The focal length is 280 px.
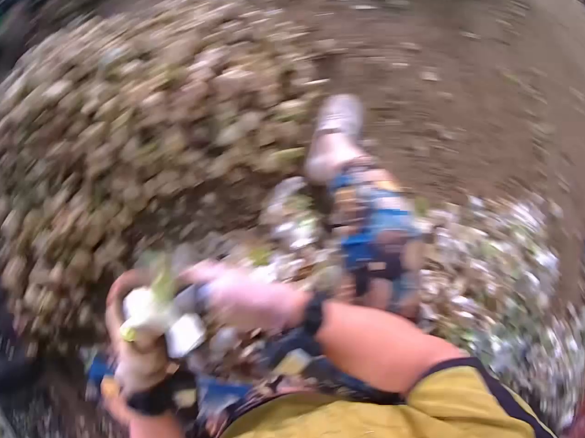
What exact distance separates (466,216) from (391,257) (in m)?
0.52

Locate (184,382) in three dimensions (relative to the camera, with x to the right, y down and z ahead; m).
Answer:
(-0.127, 0.193, 0.275)

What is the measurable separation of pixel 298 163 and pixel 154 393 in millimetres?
510

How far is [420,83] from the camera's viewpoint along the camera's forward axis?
0.67 m

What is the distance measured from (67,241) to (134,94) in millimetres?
363

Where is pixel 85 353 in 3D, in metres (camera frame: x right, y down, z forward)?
(-0.550, 0.358, 0.539)

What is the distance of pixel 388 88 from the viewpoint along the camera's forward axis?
680 millimetres

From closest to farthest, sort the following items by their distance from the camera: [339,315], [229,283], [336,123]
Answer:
[229,283] < [339,315] < [336,123]

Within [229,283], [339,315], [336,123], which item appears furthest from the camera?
[336,123]

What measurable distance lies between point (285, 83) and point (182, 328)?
58.1 centimetres

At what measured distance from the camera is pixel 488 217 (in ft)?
2.17

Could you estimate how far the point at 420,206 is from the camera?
2.245 ft

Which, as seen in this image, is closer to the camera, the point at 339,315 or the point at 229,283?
the point at 229,283

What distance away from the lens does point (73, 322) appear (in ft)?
1.69

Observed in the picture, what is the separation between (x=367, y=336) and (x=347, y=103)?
0.54 metres

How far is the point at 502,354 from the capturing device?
564 millimetres

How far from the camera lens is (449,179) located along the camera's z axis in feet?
2.23

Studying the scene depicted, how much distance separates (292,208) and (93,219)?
47.3 cm

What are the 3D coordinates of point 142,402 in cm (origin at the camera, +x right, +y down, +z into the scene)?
(-18.1, 22.2, 25.1)

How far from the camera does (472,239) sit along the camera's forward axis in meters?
0.64

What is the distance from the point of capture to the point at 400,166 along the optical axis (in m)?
0.69
